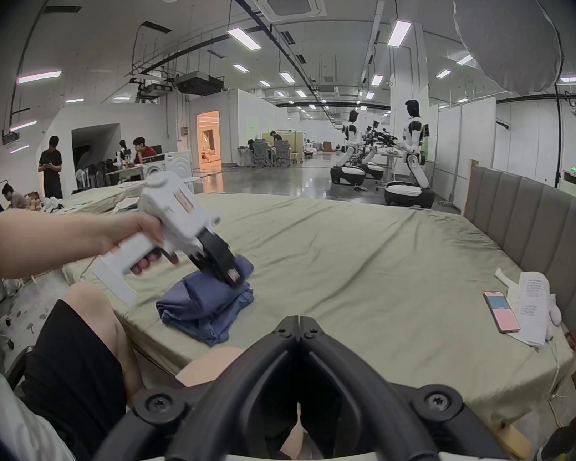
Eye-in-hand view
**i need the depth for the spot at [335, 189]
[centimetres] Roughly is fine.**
394 centimetres

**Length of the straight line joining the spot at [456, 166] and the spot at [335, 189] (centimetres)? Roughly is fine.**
239 centimetres

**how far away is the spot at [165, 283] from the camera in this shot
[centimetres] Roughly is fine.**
49 centimetres

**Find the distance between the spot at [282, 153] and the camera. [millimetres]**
7057 millimetres

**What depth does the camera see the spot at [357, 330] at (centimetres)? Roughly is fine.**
36 centimetres

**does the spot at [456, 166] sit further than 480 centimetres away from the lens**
No

